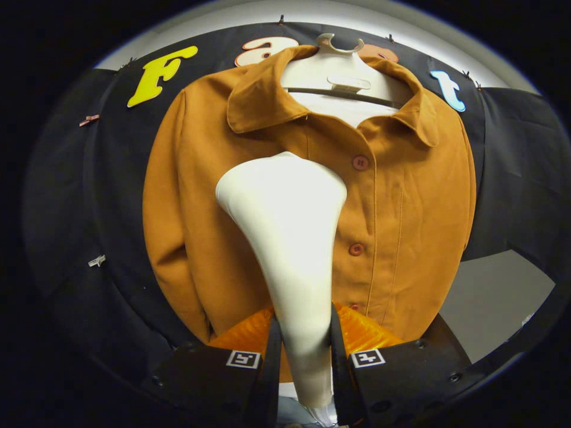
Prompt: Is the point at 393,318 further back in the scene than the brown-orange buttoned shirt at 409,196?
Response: Yes.

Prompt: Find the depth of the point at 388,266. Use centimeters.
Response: 19.4 cm.

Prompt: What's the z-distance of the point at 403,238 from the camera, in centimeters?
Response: 18.6 cm.

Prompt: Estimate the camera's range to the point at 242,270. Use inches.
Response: 7.3 in.

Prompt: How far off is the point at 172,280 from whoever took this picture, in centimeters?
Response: 17.7 cm.

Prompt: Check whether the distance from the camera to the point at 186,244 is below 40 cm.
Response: Yes.

